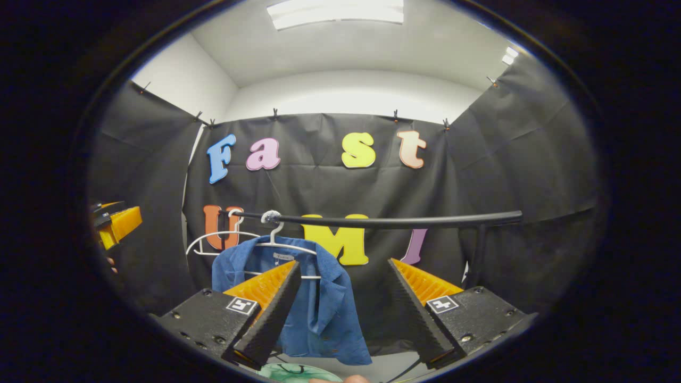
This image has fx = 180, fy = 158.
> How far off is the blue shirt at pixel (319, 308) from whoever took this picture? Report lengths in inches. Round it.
Approximately 14 in.
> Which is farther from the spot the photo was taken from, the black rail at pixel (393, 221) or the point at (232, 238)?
I think the point at (232, 238).
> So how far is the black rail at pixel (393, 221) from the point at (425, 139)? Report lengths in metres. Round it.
Estimated: 1.10 m.
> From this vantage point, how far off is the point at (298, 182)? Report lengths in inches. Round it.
Approximately 35 in.
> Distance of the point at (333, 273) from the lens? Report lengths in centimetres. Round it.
Around 37 cm.
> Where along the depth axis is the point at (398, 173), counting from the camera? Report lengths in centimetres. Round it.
94 cm.
